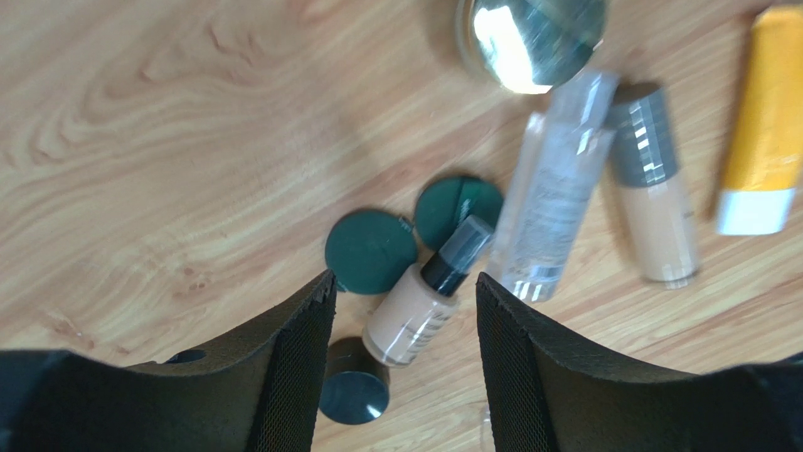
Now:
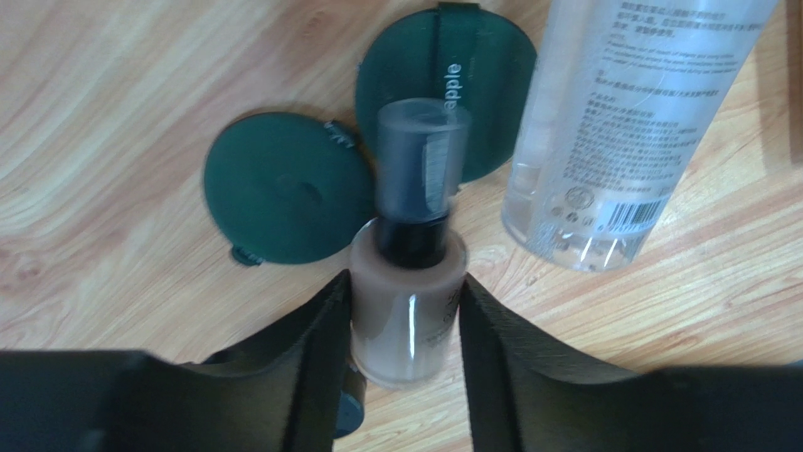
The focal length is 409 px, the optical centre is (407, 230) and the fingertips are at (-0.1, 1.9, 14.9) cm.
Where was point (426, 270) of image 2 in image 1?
[451, 297]
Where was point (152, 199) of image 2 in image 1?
[291, 248]
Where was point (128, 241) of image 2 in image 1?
[266, 272]
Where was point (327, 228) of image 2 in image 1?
[388, 273]
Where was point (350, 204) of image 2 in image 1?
[402, 262]
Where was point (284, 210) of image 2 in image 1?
[367, 261]
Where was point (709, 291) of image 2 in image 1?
[606, 340]
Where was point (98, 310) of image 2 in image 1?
[226, 316]
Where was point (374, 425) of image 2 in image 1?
[378, 439]
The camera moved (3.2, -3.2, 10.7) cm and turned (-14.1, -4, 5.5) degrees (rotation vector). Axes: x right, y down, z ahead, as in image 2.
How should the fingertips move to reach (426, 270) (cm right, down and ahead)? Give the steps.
In image 1: (451, 297)
Lens distortion: small
With the camera's turn undone = (451, 297) rotated by (14.1, 4, -5.5) degrees = (481, 190)
Parallax in y = 190 - 270 = -80 px
Pixels from centre = 190 - 230 = -40 px
Depth = (focal length * move down - pixels from centre * move ahead) / parallax = (409 * (-3.2) - (-40) * 10.7) / (-80) = (-1308.8 - (-428)) / (-80) = -880.8 / (-80) = 11.0 cm
Right of the camera = (x - centre x) * depth / focal length = (426 - 407) * 11.0 / 409 = 0.5 cm
Down from the camera = (y - centre y) * depth / focal length = (270 - 230) * 11.0 / 409 = 1.1 cm
From the fingertips = (right, down, depth) - fingertips = (0.5, 1.1, 11.0) - (-0.1, 1.9, 14.9) = (0.6, -0.8, -3.9) cm
Would closing now pinch that exact spot? no
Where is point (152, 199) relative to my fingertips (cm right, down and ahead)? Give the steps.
In image 1: (291, 248)
Lens distortion: small
With the camera's turn undone = (291, 248) rotated by (14.1, 4, -5.5) degrees = (317, 157)
Parallax in x = 317 - 152 = 165 px
Pixels from centre = 317 - 407 = -90 px
Depth = (focal length * move right - pixels from centre * move ahead) / parallax = (409 * 3.2 - (-90) * 10.7) / 165 = (1308.8 - (-963)) / 165 = 2271.8 / 165 = 13.8 cm
Right of the camera = (x - centre x) * depth / focal length = (152 - 407) * 13.8 / 409 = -8.6 cm
Down from the camera = (y - centre y) * depth / focal length = (199 - 230) * 13.8 / 409 = -1.0 cm
From the fingertips = (right, down, depth) - fingertips = (-8.6, -1.0, 13.8) - (-0.1, 1.9, 14.9) = (-8.5, -2.9, -1.1) cm
Would closing now pinch that exact spot? no
